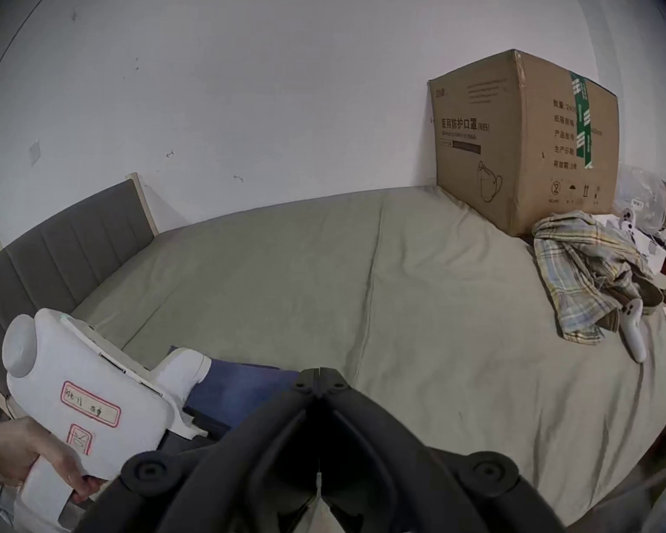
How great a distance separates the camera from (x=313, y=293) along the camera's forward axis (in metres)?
0.470

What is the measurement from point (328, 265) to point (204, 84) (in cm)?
103.2

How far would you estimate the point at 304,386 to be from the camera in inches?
3.59

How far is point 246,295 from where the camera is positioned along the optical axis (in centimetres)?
49.4

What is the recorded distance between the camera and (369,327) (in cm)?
37.3

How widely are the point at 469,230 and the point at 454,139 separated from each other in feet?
1.435

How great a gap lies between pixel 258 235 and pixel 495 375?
0.753 metres

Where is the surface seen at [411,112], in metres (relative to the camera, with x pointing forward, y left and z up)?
(0.911, -0.353, 0.671)

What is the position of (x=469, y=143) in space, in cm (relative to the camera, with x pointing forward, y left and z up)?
(69.4, -47.0, 41.9)

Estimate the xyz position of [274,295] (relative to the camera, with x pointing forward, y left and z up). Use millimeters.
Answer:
(482, 117, -59)

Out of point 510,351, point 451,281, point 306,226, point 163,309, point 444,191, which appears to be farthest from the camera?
point 444,191

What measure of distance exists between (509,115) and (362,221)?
21.18 inches

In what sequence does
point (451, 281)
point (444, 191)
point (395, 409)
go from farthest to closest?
point (444, 191) → point (451, 281) → point (395, 409)

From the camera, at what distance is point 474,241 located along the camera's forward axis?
0.557 metres

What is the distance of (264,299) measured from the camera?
472 millimetres

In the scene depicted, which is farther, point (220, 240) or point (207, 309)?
point (220, 240)

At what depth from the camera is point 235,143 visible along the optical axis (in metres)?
0.970

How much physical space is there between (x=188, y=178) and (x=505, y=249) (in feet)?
4.331

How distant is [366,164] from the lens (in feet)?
3.400

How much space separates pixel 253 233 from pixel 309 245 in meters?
0.276

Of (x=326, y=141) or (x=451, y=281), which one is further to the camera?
(x=326, y=141)

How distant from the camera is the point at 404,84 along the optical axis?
844mm
